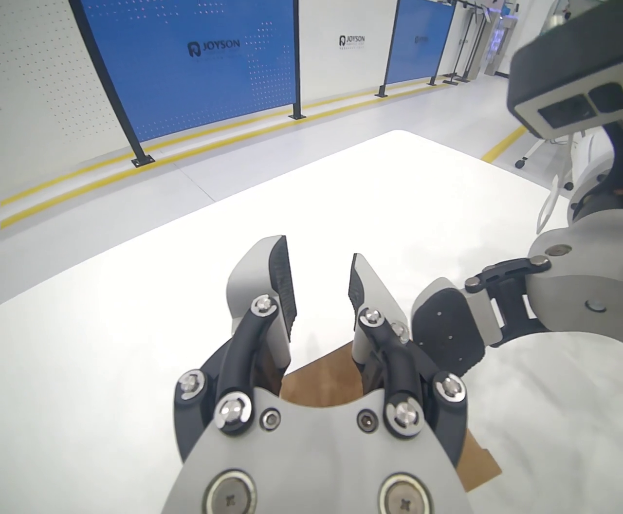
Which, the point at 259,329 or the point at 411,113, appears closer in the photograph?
the point at 259,329

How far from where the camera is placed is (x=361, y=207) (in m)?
0.39

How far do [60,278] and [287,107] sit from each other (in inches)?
102.86

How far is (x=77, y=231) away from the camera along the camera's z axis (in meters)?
1.23

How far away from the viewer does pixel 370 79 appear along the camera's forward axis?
8.998 feet

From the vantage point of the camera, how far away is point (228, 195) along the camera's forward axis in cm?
148.2

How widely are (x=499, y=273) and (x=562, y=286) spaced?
0.090 feet

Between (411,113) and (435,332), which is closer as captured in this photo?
(435,332)

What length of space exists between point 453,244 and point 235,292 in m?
0.34

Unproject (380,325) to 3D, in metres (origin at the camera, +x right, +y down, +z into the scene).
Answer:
(0.023, 0.024, 0.083)

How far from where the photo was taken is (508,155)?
2090mm

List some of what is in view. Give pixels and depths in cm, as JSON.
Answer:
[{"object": "blue panels", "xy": [194, 73], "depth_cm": 162.1}]

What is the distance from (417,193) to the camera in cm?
42.4

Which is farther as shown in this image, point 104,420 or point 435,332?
point 104,420

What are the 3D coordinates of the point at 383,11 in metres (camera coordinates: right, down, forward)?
(0.686, -2.578, 2.255)

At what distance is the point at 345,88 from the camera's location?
8.528 feet

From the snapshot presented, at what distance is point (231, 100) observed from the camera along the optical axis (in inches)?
75.44

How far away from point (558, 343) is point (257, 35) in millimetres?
2462
